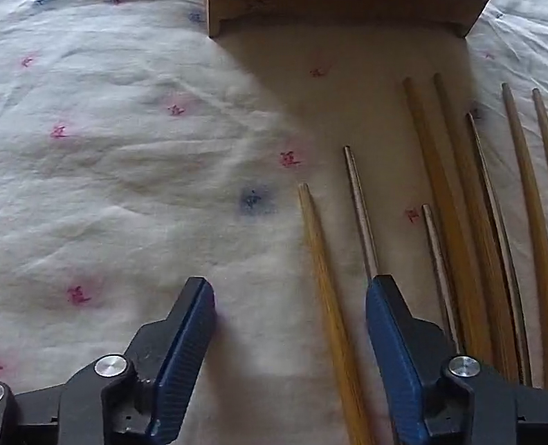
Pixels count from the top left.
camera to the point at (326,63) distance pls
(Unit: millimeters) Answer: It's roughly 173 mm from the lens.
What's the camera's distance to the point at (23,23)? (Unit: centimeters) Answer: Around 16.2 cm.
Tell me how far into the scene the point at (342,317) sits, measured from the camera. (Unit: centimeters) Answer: Depth: 13.2 cm.
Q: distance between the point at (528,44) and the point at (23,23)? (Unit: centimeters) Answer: About 27.7 cm.
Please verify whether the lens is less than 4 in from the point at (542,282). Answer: no
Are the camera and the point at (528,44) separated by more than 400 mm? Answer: no
